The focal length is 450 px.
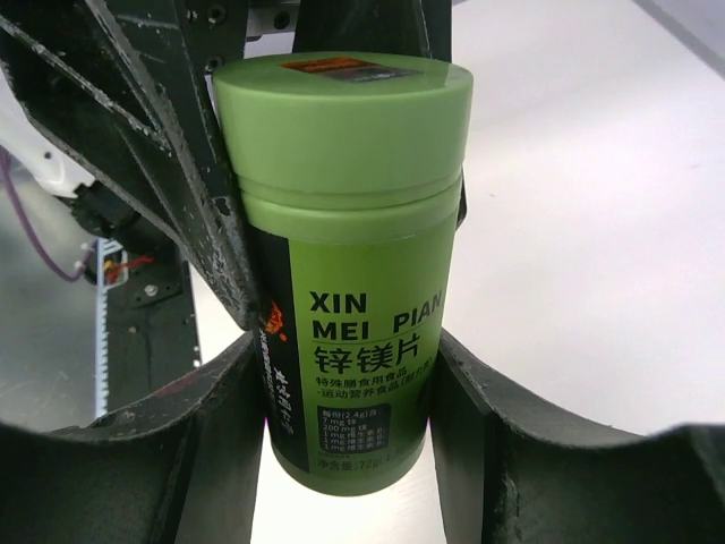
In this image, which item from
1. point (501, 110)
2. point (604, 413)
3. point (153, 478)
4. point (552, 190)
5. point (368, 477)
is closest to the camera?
point (153, 478)

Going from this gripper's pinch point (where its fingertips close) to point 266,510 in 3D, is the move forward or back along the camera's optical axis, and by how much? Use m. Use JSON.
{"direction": "forward", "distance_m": 0.267}

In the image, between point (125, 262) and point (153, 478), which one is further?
point (125, 262)

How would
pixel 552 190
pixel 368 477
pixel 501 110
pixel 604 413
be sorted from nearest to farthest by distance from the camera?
1. pixel 368 477
2. pixel 604 413
3. pixel 552 190
4. pixel 501 110

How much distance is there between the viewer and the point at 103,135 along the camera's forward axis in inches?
4.16

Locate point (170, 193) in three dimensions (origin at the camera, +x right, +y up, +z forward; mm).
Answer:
(-38, 16, 87)

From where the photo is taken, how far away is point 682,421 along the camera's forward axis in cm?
38.2

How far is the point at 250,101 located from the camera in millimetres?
69

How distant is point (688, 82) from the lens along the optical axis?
0.55m

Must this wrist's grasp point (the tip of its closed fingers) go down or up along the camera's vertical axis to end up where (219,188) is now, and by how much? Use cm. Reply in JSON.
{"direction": "up", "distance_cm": 3.6}

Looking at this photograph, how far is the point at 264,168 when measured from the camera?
2.92 inches

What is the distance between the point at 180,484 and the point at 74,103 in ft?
0.31

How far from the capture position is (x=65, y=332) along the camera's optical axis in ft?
1.83

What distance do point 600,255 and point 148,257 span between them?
1.779 ft

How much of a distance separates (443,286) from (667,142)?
55.6 cm

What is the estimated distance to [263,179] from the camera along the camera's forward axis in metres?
0.08

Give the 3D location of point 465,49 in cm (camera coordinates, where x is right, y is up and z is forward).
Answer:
(15.2, 33.6, 65.5)

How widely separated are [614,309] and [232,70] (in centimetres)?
45.4

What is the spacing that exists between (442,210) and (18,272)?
2.416 ft

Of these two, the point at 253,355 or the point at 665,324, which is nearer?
the point at 253,355

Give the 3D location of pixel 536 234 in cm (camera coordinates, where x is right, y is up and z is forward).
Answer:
(19.3, 4.6, 49.1)

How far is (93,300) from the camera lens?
22.49 inches

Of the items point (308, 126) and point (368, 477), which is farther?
point (368, 477)

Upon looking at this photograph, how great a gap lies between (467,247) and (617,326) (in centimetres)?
17.0

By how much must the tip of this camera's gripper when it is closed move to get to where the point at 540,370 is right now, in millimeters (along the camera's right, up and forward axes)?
(175, -71, 276)

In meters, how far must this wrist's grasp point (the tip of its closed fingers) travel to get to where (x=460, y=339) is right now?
0.33

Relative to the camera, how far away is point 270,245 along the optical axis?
83 millimetres
